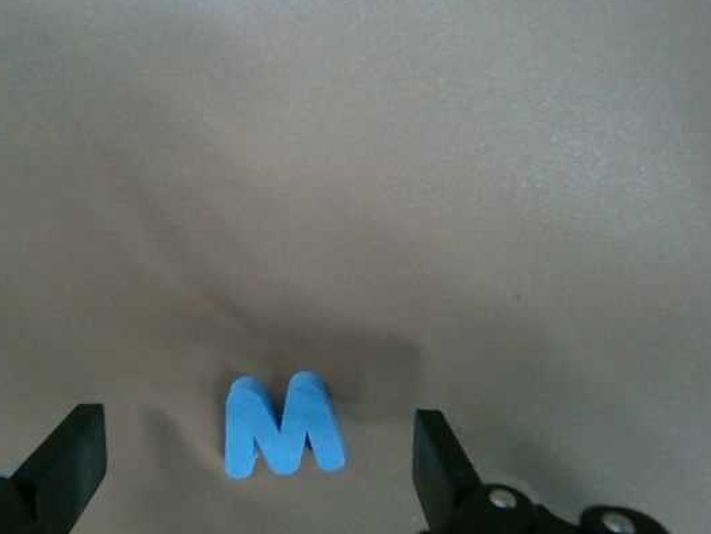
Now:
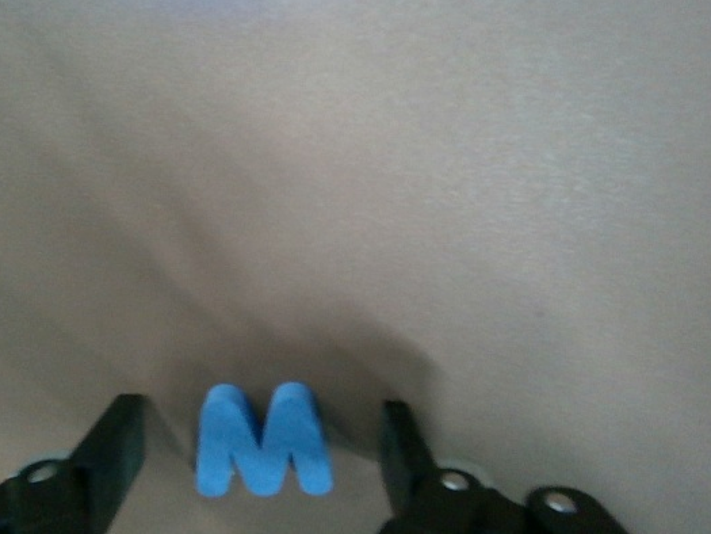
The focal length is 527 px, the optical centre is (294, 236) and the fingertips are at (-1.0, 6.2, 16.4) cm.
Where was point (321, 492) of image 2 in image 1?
[335, 468]
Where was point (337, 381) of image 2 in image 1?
[343, 367]
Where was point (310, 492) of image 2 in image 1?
[326, 469]
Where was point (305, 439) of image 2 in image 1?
[318, 421]
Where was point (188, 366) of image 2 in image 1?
[211, 359]
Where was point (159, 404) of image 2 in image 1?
[188, 397]
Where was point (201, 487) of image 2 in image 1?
[230, 469]
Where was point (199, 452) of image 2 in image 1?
[226, 438]
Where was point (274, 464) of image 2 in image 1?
[292, 445]
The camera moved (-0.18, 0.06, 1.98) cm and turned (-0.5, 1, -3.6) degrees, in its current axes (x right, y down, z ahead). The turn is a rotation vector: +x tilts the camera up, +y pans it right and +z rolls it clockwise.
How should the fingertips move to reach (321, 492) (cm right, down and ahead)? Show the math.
Same point in image 1: (335, 468)
Lens distortion: small
With the camera's turn undone = (335, 468) rotated by (0.5, -1, 3.6) degrees = (311, 464)
Shift in y = 464 - 492 = -28 px
Pixels from centre = 464 - 236 = 228 px
Depth = (focal length * move down - pixels from centre * move ahead) / shift = (527 * 0.06 - 228 * 1.98) / (-28) = (31.62 - 451.44) / (-28) = -419.82 / (-28) = 15.0 cm
Right of the camera = (x - centre x) * depth / focal length = (321 - 294) * 15.0 / 527 = 0.8 cm
Down from the camera = (y - centre y) * depth / focal length = (492 - 236) * 15.0 / 527 = 7.3 cm
From the fingertips = (right, down, depth) - fingertips = (0.8, 7.3, 15.0) - (-1.0, 6.2, 16.4) = (1.8, 1.1, -1.4) cm
Would the fingertips close on that exact spot? maybe
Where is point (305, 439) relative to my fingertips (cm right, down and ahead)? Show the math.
Same point in image 1: (318, 421)
Lens distortion: small
With the camera's turn undone = (318, 421) rotated by (0.5, -1, 3.6) degrees = (297, 417)
Shift in y = 417 - 439 = -22 px
Pixels from centre = 417 - 236 = 181 px
Depth = (focal length * move down - pixels from centre * move ahead) / shift = (527 * 0.06 - 181 * 1.98) / (-22) = (31.62 - 358.38) / (-22) = -326.76 / (-22) = 14.9 cm
Right of the camera = (x - centre x) * depth / focal length = (305 - 294) * 14.9 / 527 = 0.3 cm
Down from the camera = (y - centre y) * depth / focal length = (439 - 236) * 14.9 / 527 = 5.7 cm
From the fingertips = (right, down, depth) - fingertips = (0.3, 5.7, 14.9) - (-1.0, 6.2, 16.4) = (1.3, -0.5, -1.5) cm
Would the fingertips close on that exact spot? yes
